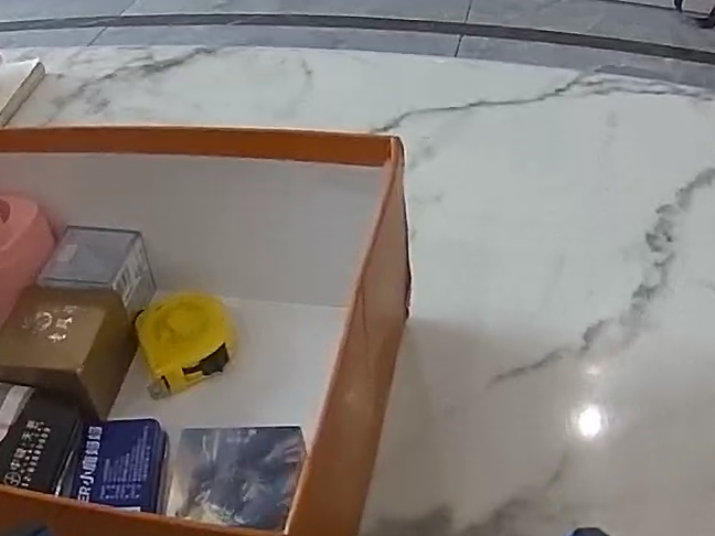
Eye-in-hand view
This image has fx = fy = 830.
In normalised coordinates running from -1 at the right edge to +1 at the left edge, is the yellow tape measure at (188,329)'s horizontal coordinate negative or positive?
Answer: positive
To reach the yellow tape measure from the image centre, should the gripper move away from or towards the image's right edge?
Answer: away from
